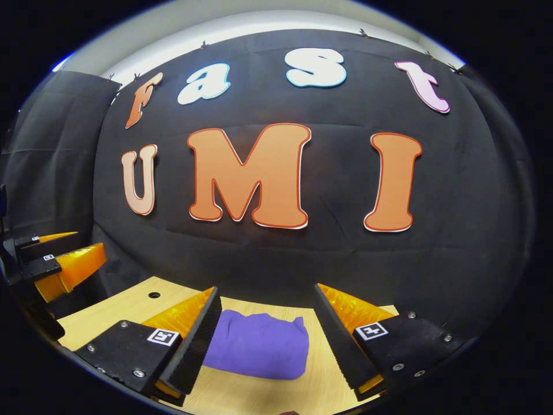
Operator: I'd like to know the distance between the point at x=367, y=203 and the point at x=371, y=189. I need it in inches. Write numbers in words.
Robot: one inch
Operator: Guess how far the point at x=290, y=214 is from the lens. I need it in inches. Write numbers in words.
Robot: ten inches
Operator: quick q: the point at x=133, y=308 farther from cam than the point at x=266, y=120? (Y/N)
Robot: Y
Operator: Depth reading at the point at x=273, y=308 (inches)? Write numbers in words.
Robot: thirteen inches
Operator: I'd like the distance from the camera to the point at x=376, y=246. I need it in inches. Write numbers in words.
Robot: ten inches
Operator: Need depth of the point at x=371, y=189 from the camera. I need it in inches. Write numbers in words.
Robot: nine inches
Operator: depth of the point at x=367, y=203
I need it in inches. Write numbers in words.
Robot: nine inches
Operator: Give me the direct distance from the point at x=290, y=214 to the point at x=266, y=120. I need it in inches. Write numbers in words.
Robot: six inches
